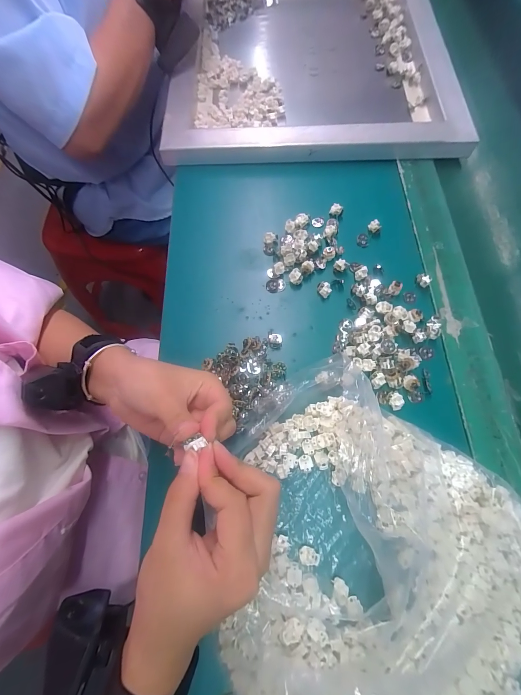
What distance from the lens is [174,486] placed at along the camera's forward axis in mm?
185

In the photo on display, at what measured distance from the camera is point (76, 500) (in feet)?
0.847

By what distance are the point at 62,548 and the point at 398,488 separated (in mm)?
314

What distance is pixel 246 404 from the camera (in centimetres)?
29.7

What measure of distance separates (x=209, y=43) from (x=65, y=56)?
271 millimetres

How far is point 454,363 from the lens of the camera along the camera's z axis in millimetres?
319

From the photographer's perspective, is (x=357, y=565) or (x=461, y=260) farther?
(x=461, y=260)

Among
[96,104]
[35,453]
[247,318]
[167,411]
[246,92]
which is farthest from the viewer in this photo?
[246,92]

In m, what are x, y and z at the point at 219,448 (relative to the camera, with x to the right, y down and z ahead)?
(-0.027, 0.066, 0.200)

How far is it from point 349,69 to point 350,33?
0.102 metres

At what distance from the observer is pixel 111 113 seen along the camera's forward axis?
0.393 metres

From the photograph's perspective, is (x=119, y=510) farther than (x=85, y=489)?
Yes

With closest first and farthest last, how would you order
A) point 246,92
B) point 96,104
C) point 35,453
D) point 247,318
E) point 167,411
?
1. point 167,411
2. point 35,453
3. point 247,318
4. point 96,104
5. point 246,92

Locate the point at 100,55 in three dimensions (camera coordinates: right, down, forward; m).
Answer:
(-0.194, -0.355, 0.370)

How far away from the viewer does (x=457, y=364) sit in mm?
318

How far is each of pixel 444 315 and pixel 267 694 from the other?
36.7 cm

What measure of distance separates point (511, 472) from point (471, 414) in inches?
2.23

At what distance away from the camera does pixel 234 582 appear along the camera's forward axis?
0.160m

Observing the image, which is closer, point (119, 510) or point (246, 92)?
point (119, 510)

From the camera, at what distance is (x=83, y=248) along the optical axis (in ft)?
2.312

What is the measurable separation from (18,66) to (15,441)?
0.388 meters

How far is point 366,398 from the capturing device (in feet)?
0.971

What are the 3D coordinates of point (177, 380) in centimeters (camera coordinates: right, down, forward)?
(-6.7, 2.7, 24.6)
